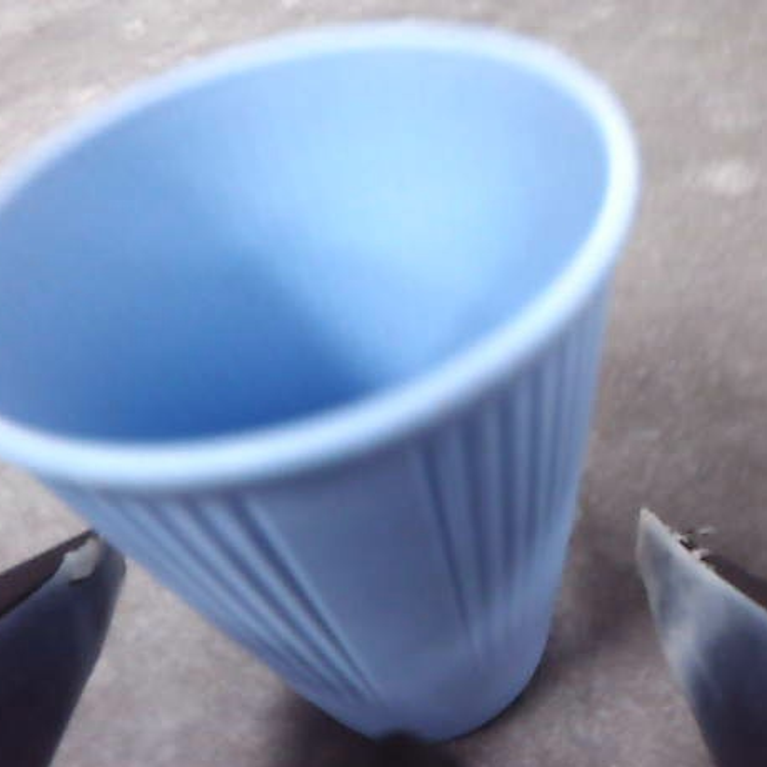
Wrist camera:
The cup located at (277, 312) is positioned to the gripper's left.
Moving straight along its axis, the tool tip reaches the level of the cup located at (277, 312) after 2.2 centimetres.
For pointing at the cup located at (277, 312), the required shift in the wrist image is up.
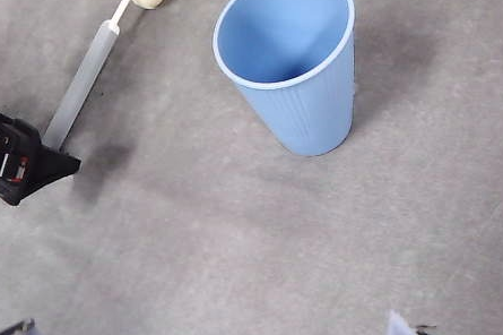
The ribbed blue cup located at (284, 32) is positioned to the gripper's right.
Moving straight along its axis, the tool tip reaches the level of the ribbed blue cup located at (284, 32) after 25.7 centimetres.
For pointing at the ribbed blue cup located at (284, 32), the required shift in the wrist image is up.
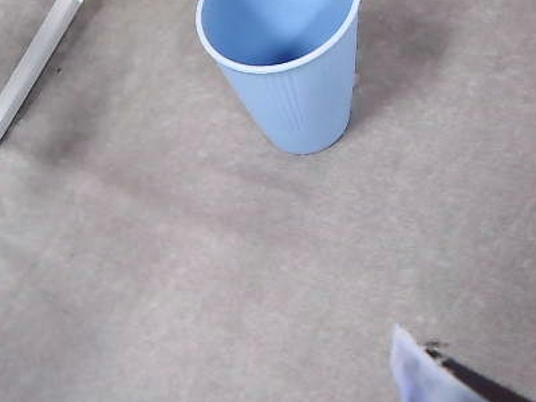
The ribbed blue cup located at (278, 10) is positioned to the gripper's right.
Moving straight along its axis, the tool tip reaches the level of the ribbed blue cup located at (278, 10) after 26.5 centimetres.
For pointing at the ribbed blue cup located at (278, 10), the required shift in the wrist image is up.
